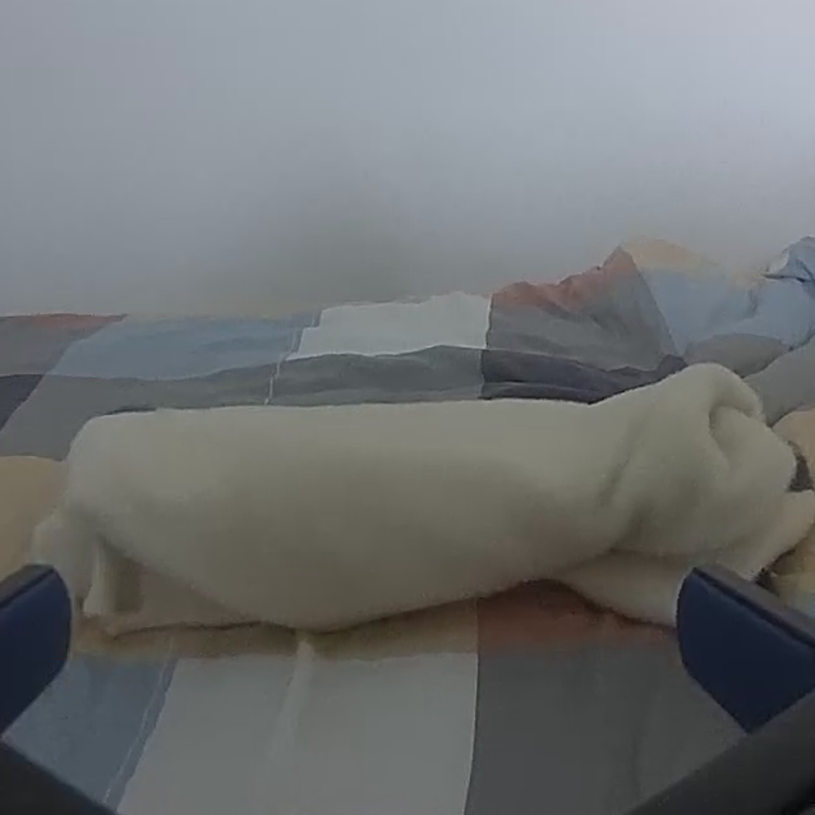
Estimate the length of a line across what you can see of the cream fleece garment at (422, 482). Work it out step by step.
True span ≈ 11.7 cm
Opposite edges: (415, 401), (433, 610)
Apparent span = √((433 - 415)² + (610 - 401)²) = 210 px
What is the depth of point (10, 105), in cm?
143.9
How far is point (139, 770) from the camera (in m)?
0.427
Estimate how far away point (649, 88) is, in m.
1.295
